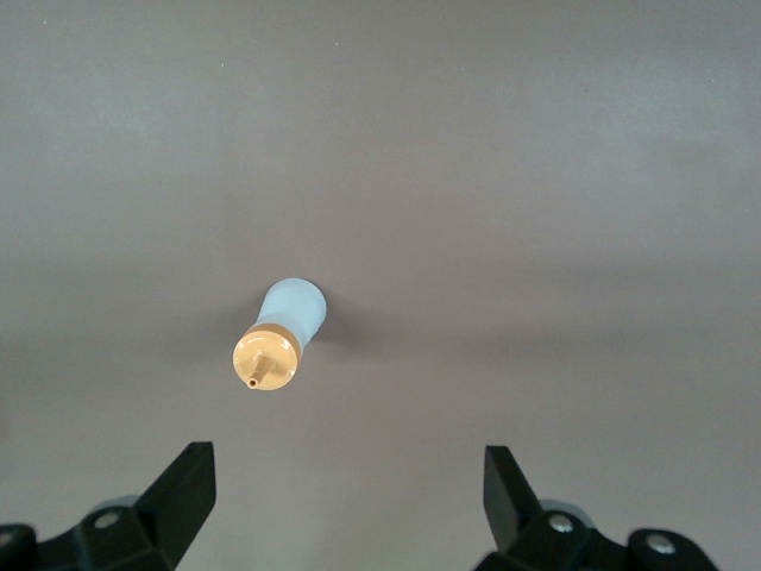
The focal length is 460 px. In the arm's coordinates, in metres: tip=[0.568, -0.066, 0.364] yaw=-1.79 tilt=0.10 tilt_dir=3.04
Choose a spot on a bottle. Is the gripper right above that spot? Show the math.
Bottle: at (268, 353)
Spot straight below the gripper: (366, 271)
Gap right in the image ≈ -0.078 m
Gap up in the image ≈ -0.038 m
Image right, in the arm's axes = (cos(yaw), sin(yaw)) = (cos(-1.79), sin(-1.79)) = (-0.217, -0.976)
Image up, in the arm's axes = (-sin(yaw), cos(yaw)) = (0.976, -0.217)
Move = gap right * image right + gap up * image up = -0.078 * (-0.217, -0.976) + (-0.038) * (0.976, -0.217) = (-0.020, 0.084) m
Goal = tip + move = (0.568, -0.066) + (-0.020, 0.084) = (0.548, 0.018) m
Distance to move = sqrt((-0.020)^2 + 0.084^2) = 0.086 m
Lined up (within 0.02 m)? 0.086 >= 0.02, so no
